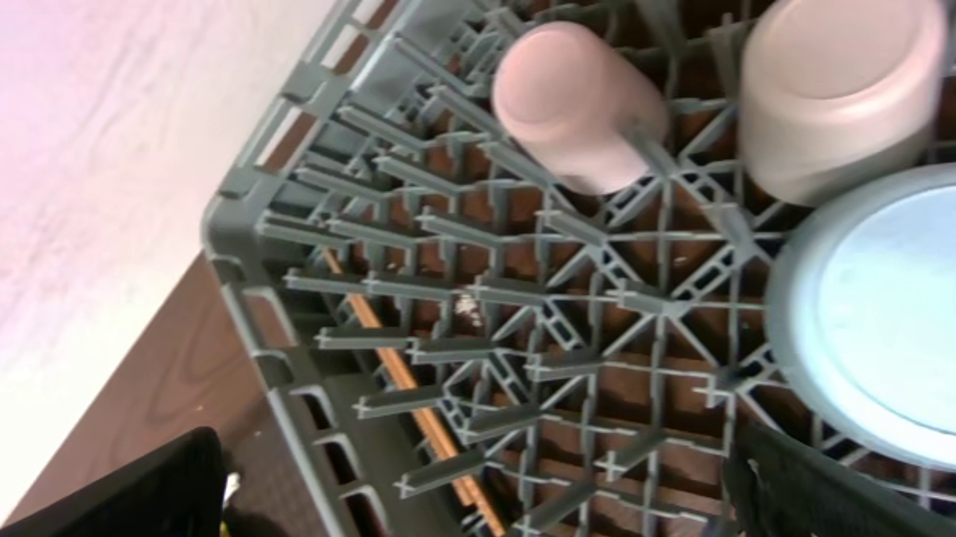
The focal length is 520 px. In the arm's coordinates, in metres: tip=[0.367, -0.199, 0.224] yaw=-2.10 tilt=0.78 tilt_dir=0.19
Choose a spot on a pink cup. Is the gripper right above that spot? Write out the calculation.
Pink cup: at (572, 92)
Where the gripper would land: (691, 390)
Offset right in the picture ≈ -0.026 m
Offset up in the picture ≈ 0.136 m
Picture right, in the arm's axes = (cos(yaw), sin(yaw)) = (cos(-2.10), sin(-2.10)) = (-0.505, -0.863)
Picture up, in the arm's axes = (-sin(yaw), cos(yaw)) = (0.863, -0.505)
Move = offset right × picture right + offset up × picture up = -0.026 × (-0.505, -0.863) + 0.136 × (0.863, -0.505) = (0.130, -0.046) m
New position = tip + move = (0.367, -0.199) + (0.130, -0.046) = (0.497, -0.245) m
Length of the move = √(0.130² + (-0.046)²) = 0.138 m
Lined up (within 0.02 m)? 0.138 ≥ 0.02, so no
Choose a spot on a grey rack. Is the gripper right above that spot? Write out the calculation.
Grey rack: at (446, 180)
Where the gripper would land: (691, 390)
Offset right in the picture ≈ -0.154 m
Offset up in the picture ≈ 0.141 m
Picture right, in the arm's axes = (cos(yaw), sin(yaw)) = (cos(-2.10), sin(-2.10)) = (-0.505, -0.863)
Picture up, in the arm's axes = (-sin(yaw), cos(yaw)) = (0.863, -0.505)
Move = offset right × picture right + offset up × picture up = -0.154 × (-0.505, -0.863) + 0.141 × (0.863, -0.505) = (0.199, 0.062) m
New position = tip + move = (0.367, -0.199) + (0.199, 0.062) = (0.566, -0.137) m
Length of the move = √(0.199² + 0.062²) = 0.208 m
Lined up (within 0.02 m)? 0.208 ≥ 0.02, so no
